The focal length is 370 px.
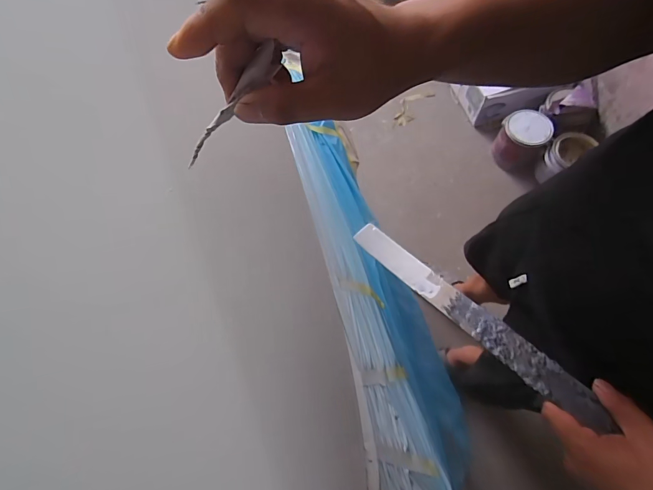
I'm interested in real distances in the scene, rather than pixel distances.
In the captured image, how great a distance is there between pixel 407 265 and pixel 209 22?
300 millimetres

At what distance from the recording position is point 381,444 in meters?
0.34

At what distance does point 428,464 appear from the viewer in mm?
369

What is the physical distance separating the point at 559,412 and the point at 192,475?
32.6cm

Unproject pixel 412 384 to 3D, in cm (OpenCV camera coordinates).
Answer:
(11.8, 19.0, 50.3)

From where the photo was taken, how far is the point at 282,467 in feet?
1.09

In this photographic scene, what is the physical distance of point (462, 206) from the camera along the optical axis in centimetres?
137.6

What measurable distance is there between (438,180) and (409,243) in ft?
0.88

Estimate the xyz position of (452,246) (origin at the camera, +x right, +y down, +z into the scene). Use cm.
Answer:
(45.8, 0.6, 134.0)

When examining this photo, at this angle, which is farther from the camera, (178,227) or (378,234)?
(178,227)

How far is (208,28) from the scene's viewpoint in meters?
0.18

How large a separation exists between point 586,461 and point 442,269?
3.433 ft

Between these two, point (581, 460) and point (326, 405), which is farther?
point (326, 405)

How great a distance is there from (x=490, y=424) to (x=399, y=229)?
728 mm

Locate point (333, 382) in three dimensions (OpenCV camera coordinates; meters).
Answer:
(0.008, 0.158, 0.423)

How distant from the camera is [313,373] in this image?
43.8 centimetres

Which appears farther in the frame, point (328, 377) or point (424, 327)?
point (424, 327)

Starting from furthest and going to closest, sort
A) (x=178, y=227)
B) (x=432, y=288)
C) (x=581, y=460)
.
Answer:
1. (x=178, y=227)
2. (x=432, y=288)
3. (x=581, y=460)

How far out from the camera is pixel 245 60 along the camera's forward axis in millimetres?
215

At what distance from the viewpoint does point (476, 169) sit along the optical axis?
1.39 metres

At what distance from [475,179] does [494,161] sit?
0.10m

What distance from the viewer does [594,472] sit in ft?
0.92

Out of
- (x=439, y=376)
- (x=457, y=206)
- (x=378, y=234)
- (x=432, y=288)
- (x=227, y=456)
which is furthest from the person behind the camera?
(x=457, y=206)
